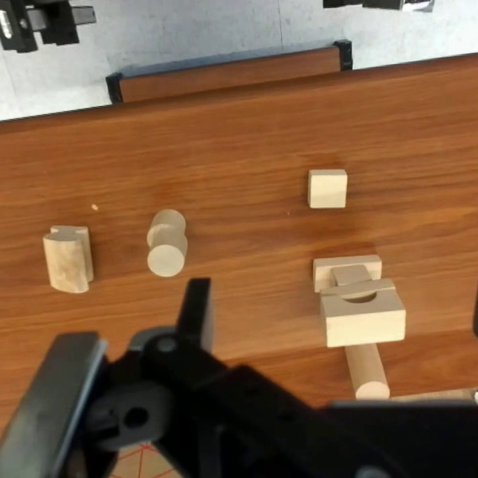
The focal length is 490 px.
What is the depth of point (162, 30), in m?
1.060
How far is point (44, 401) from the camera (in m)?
0.093
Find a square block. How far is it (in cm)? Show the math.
Pixel: (327, 180)
Opposite edges: (327, 169), (327, 208)
Span in the image = 208 − 169 = 39 px
True span ≈ 3.4 cm
Distance = focal length × true span / span in the image = 490 × 3.4 / 39 = 42.7 cm
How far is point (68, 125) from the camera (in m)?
0.390
